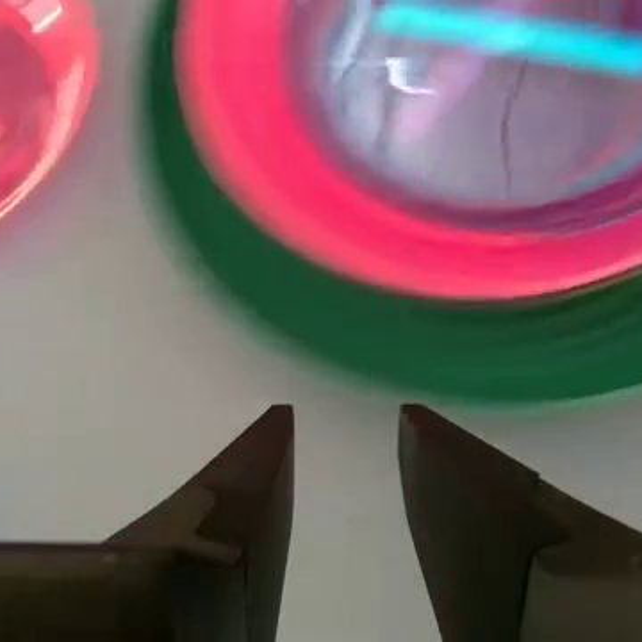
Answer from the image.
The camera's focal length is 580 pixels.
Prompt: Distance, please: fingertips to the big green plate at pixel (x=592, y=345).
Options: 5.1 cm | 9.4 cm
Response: 9.4 cm

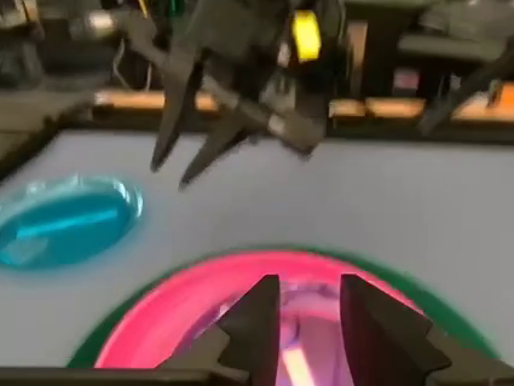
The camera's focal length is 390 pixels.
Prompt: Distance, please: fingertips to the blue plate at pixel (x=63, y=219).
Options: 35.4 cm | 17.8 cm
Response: 35.4 cm

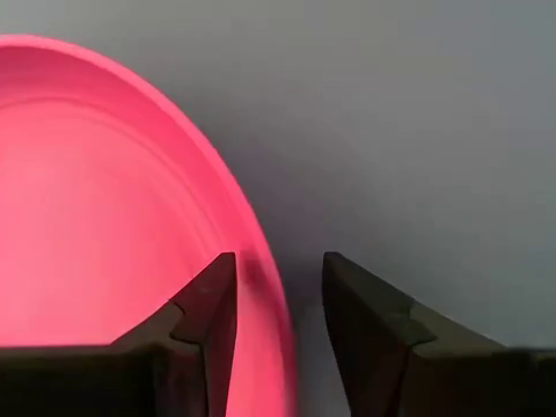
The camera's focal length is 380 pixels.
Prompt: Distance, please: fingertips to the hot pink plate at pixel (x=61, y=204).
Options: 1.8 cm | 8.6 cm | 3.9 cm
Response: 8.6 cm

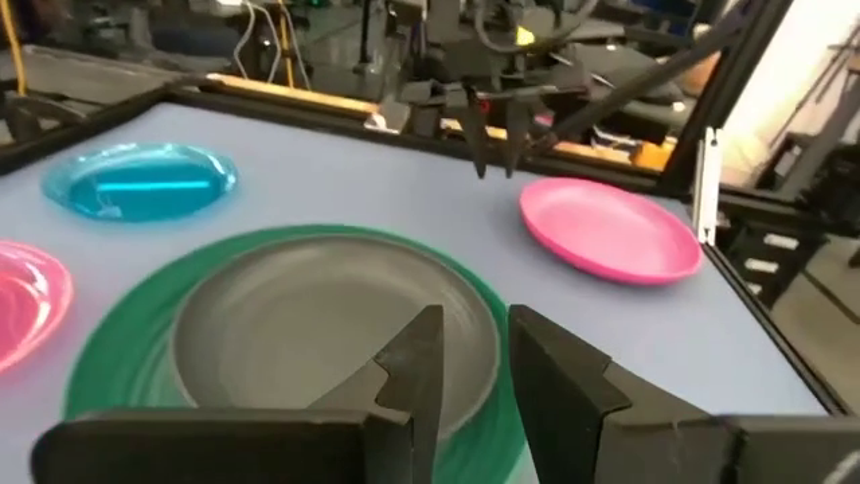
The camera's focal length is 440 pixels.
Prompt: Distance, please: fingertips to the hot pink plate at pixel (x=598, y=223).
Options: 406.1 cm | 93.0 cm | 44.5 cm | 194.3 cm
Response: 44.5 cm

